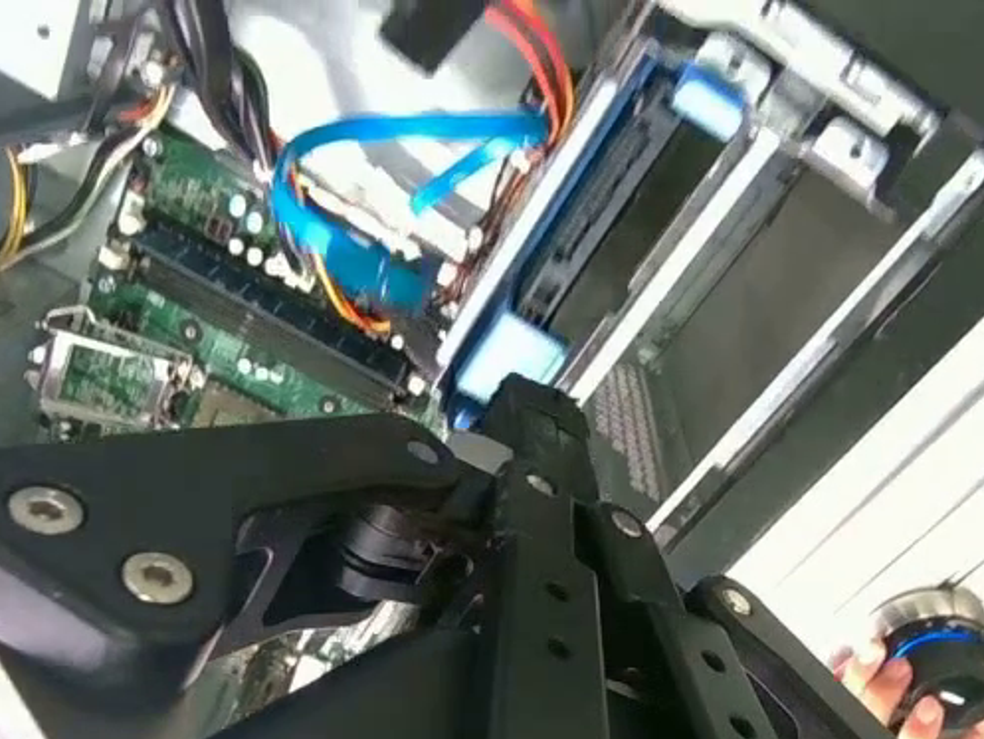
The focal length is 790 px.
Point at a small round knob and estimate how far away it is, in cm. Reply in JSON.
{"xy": [937, 644], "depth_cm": 42.8}
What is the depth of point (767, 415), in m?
0.212
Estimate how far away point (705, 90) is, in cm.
17.7
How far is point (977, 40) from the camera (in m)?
0.157
